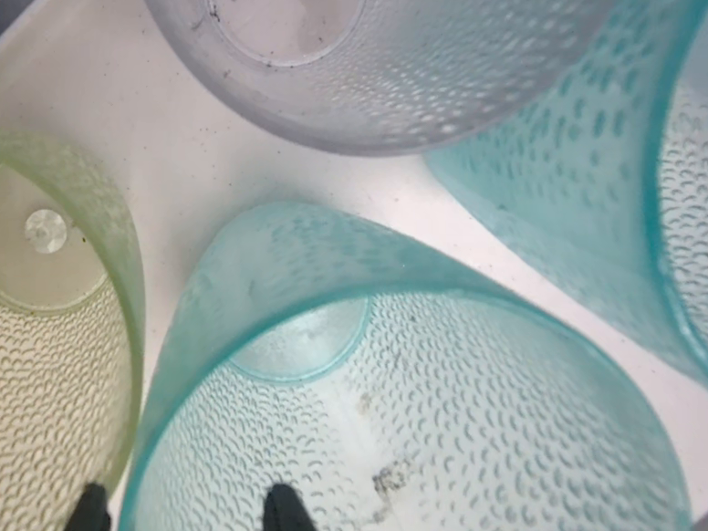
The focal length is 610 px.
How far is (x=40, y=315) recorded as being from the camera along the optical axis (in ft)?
0.595

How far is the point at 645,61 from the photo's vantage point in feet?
0.292

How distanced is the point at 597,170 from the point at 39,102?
147 mm

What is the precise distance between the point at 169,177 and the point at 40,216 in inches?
1.68

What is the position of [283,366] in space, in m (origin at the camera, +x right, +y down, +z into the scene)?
(-0.024, 0.029, 0.200)

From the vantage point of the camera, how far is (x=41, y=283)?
180mm

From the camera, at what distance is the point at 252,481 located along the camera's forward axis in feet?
0.517

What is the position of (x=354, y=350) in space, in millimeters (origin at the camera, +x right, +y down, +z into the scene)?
(-2, 23, 196)

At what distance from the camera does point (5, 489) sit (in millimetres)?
115

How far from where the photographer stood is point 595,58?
0.098 metres

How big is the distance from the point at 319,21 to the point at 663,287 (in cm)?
12.3

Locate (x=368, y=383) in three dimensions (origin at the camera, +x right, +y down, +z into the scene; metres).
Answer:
(0.002, 0.030, 0.186)

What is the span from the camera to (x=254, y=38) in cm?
17.8

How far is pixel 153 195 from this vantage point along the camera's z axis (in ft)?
0.599

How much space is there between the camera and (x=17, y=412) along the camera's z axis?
0.455 ft
